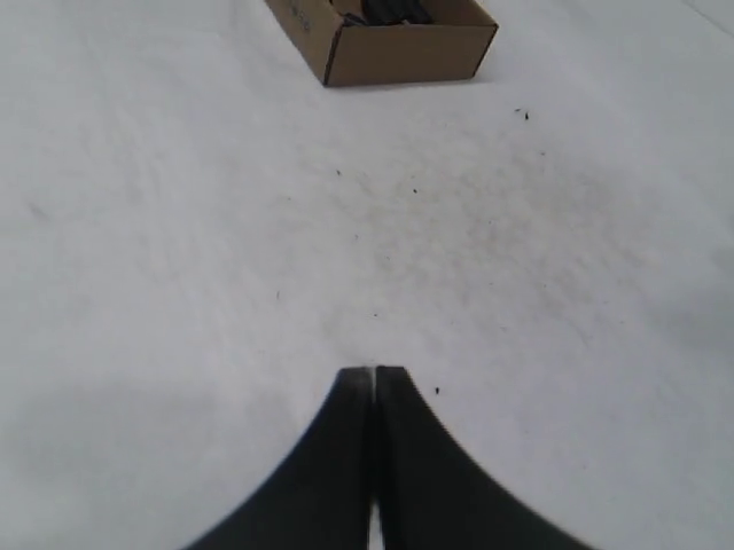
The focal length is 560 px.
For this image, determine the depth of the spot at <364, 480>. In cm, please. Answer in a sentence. The spot at <364, 480> sits 8.5 cm from the camera.
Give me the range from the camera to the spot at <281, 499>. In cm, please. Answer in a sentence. Measured from the camera, the spot at <281, 499> is 7.1 cm away.
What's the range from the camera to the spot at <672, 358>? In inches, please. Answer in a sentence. The z-distance from the camera to the spot at <672, 358> is 12.3 in.
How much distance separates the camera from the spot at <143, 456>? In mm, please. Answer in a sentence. The spot at <143, 456> sits 200 mm from the camera.
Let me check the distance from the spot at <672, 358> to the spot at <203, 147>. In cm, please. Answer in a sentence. The vector from the spot at <672, 358> to the spot at <203, 147> has a length of 28.0 cm.
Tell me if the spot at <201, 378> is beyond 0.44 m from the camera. No.
